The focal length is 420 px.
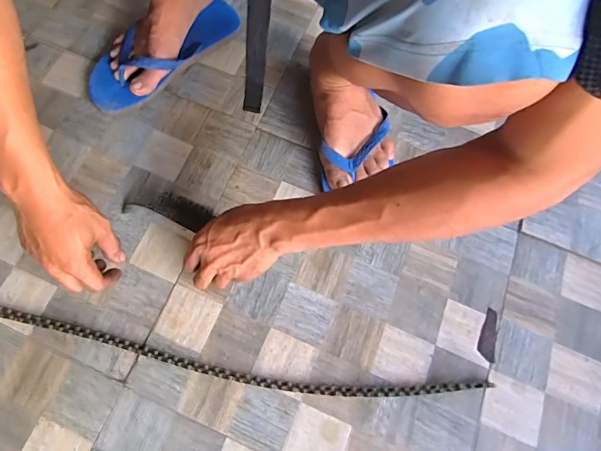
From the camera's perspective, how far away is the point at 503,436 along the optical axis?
531 mm

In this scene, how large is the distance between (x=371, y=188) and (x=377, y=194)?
0.039 feet

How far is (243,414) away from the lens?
48.2 centimetres

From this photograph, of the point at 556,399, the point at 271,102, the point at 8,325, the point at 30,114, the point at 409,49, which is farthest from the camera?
the point at 271,102

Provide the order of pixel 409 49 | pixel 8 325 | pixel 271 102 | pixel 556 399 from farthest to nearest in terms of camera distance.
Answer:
pixel 271 102, pixel 556 399, pixel 8 325, pixel 409 49

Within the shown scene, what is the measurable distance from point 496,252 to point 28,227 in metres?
0.59

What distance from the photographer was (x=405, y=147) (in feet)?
2.19

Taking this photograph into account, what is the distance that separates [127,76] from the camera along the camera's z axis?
0.59 meters

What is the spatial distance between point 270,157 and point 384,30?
37.8 centimetres

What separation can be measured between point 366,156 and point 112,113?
377mm

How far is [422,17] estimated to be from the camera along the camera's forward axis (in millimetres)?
222

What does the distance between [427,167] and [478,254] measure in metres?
0.28

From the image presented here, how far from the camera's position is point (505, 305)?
59.4 centimetres

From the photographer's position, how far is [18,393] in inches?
17.57

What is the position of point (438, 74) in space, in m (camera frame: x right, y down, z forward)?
(0.071, -0.081, 0.240)

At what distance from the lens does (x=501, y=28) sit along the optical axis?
0.22 m

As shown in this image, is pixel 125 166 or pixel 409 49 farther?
pixel 125 166

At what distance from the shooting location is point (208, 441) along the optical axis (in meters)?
0.47

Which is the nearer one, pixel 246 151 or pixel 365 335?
pixel 365 335

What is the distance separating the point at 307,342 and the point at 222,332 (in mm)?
107

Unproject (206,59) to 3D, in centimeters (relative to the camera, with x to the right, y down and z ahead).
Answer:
(-15.5, -26.8, 66.8)

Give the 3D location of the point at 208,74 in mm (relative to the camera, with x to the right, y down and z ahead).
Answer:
(-150, -240, 657)
